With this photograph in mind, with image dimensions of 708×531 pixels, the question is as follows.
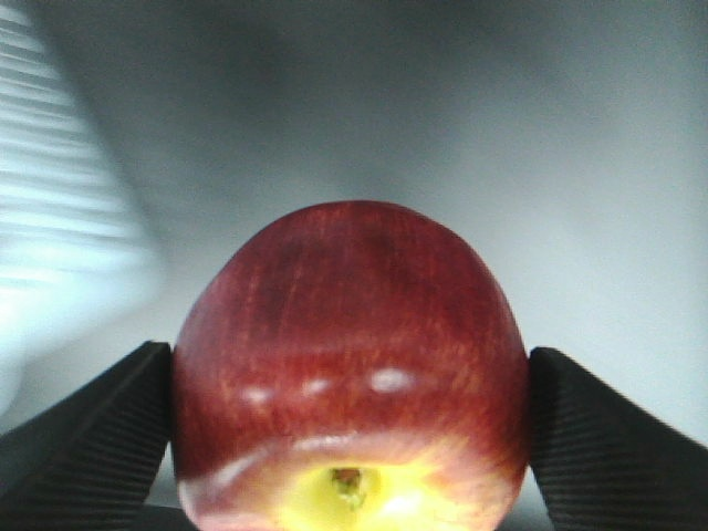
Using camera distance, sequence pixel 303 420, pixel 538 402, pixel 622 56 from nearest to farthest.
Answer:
1. pixel 303 420
2. pixel 538 402
3. pixel 622 56

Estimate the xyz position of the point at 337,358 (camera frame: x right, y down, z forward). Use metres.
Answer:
(-0.003, 0.019, 0.094)

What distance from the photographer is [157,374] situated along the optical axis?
0.11 m

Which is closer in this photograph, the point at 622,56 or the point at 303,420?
the point at 303,420

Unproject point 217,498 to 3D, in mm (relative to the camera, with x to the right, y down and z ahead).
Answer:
(-26, 45, 101)

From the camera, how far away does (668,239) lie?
0.26 metres

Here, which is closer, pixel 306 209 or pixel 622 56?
pixel 306 209

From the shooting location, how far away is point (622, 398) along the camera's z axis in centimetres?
9.4

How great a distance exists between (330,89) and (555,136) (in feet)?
0.33

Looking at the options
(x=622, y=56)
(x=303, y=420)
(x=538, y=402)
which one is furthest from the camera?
(x=622, y=56)

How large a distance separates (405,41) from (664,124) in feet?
0.39

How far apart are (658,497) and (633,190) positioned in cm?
20.1

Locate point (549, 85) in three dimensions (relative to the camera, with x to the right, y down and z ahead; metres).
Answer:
(0.080, -0.069, 0.232)

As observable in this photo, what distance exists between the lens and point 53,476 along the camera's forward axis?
7.4 centimetres

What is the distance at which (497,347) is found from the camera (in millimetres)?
106

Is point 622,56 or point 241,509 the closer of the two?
point 241,509

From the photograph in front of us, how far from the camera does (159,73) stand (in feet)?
0.79

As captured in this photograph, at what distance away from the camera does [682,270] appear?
0.27 metres

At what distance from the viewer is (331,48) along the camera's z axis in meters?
0.23

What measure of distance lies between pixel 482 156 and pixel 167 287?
16.4 cm

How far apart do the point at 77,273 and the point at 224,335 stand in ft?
0.67

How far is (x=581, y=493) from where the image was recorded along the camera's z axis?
0.10 meters

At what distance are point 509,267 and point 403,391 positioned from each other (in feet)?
0.60
